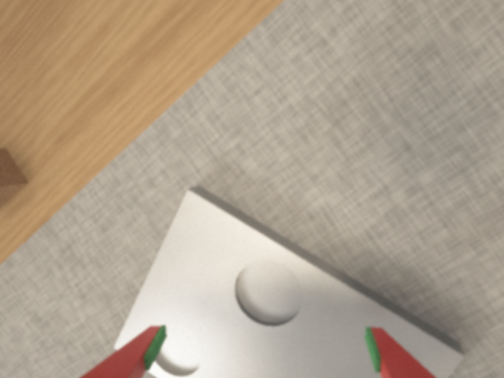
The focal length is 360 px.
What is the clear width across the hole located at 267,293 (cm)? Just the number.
4
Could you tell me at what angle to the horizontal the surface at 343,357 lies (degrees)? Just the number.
0
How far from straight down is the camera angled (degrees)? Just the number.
20
